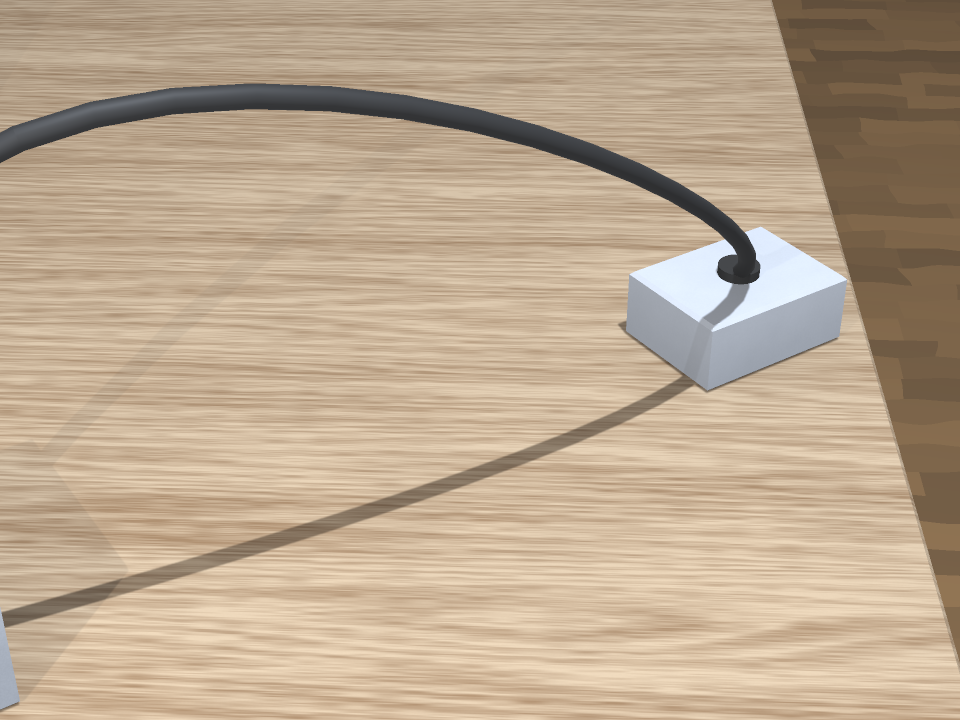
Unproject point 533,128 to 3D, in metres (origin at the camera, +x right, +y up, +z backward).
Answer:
(0.020, 0.085, -0.614)

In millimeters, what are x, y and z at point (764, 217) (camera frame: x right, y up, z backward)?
(163, 82, -961)

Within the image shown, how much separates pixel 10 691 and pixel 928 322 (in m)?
1.799

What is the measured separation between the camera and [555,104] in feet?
3.570

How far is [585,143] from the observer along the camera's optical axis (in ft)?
2.089

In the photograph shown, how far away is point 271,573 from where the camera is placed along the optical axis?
70.3 cm

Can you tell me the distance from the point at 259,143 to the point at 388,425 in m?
0.314

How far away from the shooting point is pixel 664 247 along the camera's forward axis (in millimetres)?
932

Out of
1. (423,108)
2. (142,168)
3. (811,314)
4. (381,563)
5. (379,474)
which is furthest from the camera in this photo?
(142,168)

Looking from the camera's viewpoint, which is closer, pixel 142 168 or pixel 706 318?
pixel 706 318

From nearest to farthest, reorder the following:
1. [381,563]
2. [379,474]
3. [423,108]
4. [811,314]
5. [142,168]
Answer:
[423,108] → [381,563] → [379,474] → [811,314] → [142,168]

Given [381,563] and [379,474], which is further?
[379,474]

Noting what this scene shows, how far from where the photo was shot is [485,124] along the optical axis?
0.597 m

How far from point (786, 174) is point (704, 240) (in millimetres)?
99

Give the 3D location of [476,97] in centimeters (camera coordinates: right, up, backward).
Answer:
(-0.2, 17.2, -109.7)

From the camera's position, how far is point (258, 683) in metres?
0.649

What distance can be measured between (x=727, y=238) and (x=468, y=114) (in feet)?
0.650

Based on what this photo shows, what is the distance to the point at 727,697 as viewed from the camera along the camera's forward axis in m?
0.643

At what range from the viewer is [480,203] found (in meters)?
0.975

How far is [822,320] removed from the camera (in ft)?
2.750

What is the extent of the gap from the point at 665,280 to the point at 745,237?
0.076 meters

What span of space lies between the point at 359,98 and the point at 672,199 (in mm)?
178

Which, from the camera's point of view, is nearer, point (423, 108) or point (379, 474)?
point (423, 108)
